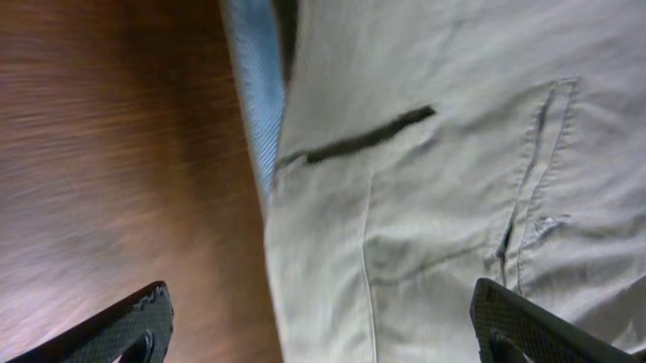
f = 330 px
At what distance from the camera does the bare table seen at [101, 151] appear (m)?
about 0.092 metres

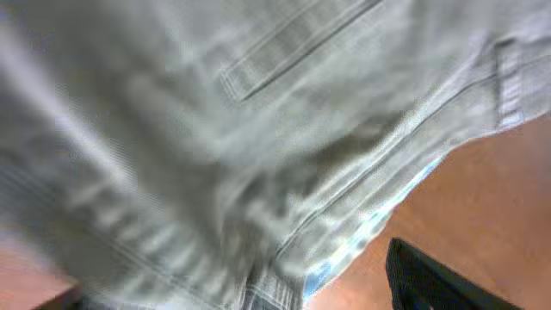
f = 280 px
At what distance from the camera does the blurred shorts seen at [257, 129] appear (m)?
about 0.158 metres

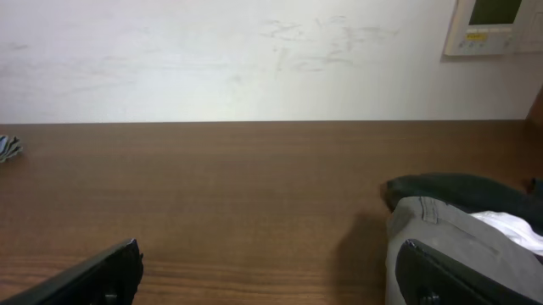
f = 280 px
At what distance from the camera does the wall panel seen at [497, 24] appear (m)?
about 0.516 metres

